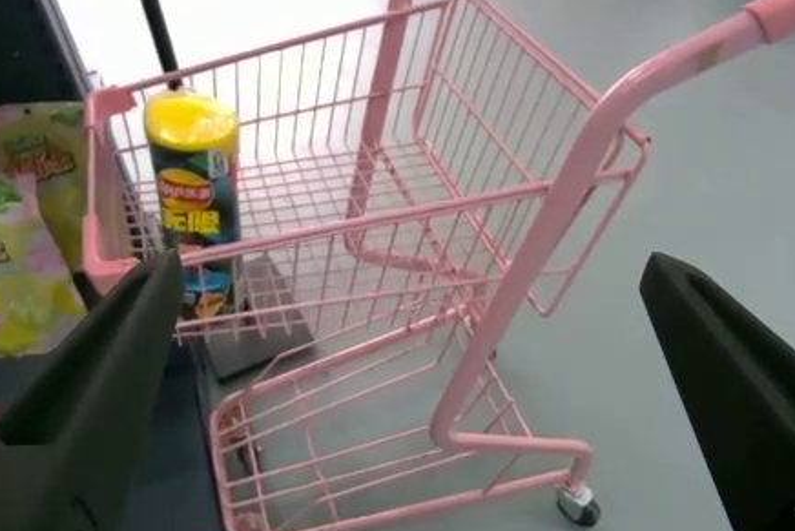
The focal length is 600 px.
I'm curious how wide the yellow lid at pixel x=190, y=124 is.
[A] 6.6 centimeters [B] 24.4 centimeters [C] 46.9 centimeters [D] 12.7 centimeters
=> [A]
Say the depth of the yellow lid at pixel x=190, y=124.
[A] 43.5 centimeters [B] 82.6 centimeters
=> [A]
